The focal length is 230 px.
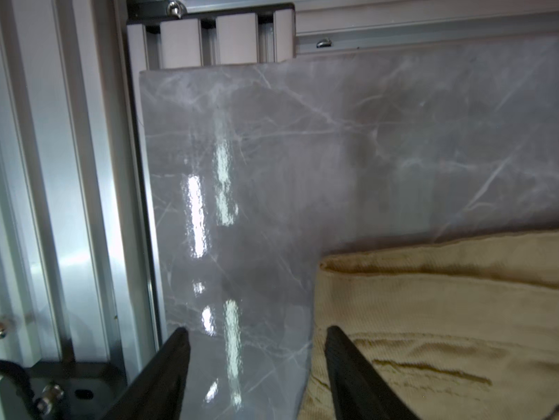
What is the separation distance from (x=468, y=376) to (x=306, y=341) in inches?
3.08

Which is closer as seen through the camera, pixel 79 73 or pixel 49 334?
pixel 79 73

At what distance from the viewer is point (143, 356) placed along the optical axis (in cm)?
12.8

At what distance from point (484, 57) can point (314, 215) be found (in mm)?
94

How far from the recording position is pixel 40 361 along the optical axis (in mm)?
126

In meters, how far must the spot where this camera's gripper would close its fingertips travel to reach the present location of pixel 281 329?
0.032

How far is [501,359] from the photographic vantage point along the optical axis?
0.400 ft

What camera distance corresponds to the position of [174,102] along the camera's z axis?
10.6 cm

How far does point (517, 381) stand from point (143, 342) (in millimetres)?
191

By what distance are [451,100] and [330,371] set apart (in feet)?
0.388

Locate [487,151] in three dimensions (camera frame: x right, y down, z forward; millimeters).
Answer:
(91, -24, 112)

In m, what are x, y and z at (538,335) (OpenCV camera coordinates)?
(0.117, 0.053, 0.118)

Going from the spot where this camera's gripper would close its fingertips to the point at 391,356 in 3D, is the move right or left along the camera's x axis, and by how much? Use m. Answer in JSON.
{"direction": "right", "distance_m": 0.063}

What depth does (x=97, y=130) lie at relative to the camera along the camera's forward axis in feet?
0.357

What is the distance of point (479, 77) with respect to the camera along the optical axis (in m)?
0.107

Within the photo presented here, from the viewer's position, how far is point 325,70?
0.346 feet

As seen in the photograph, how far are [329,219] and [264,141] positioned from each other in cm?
4.7

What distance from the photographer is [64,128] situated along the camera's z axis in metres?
0.106

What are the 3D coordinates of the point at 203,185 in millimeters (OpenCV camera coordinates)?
(-38, -11, 112)

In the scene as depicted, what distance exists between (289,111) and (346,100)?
26 mm

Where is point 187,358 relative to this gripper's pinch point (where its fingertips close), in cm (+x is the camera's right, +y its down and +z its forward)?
(-2.3, -0.2, -1.7)

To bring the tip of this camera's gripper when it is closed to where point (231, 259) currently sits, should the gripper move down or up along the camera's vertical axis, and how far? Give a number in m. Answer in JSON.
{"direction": "up", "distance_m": 0.026}

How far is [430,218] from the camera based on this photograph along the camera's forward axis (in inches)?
4.60
